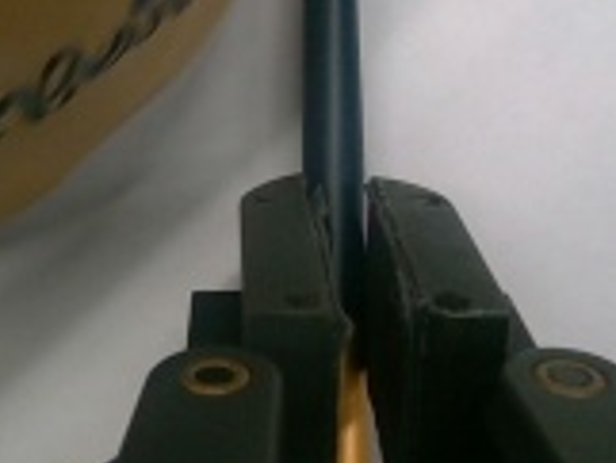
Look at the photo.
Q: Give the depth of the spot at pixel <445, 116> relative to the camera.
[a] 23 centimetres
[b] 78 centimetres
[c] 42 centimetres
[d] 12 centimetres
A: d
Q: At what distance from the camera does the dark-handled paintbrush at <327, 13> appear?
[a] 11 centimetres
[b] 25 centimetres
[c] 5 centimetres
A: a
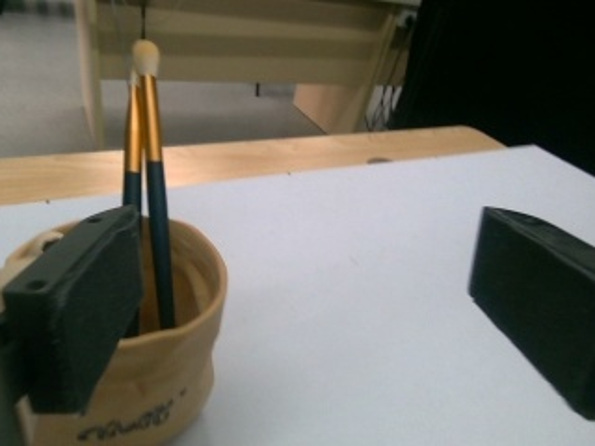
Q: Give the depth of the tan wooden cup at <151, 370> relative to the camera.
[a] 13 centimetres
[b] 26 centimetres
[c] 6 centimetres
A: a
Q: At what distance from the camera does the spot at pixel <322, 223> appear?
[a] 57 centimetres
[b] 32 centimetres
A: b
